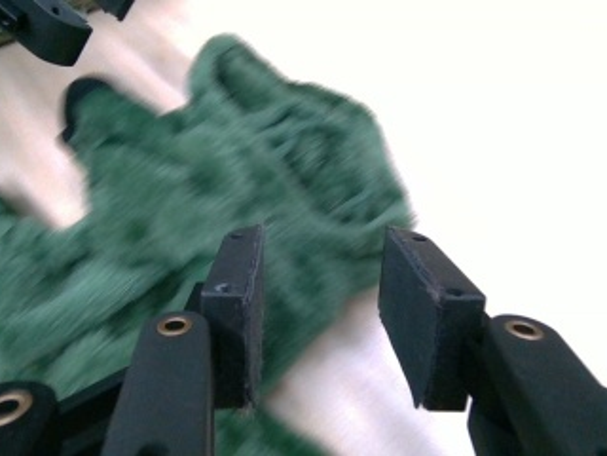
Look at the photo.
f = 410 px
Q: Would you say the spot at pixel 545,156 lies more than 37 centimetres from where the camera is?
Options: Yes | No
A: No
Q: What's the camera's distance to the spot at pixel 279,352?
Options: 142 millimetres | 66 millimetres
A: 142 millimetres
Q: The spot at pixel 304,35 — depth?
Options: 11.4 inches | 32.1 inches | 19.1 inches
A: 11.4 inches
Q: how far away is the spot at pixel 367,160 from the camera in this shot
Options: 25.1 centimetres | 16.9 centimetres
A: 16.9 centimetres
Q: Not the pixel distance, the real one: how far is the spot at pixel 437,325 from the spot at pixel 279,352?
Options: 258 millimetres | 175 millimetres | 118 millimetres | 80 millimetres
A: 80 millimetres
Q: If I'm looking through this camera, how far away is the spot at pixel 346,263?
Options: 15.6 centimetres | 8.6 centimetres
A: 15.6 centimetres
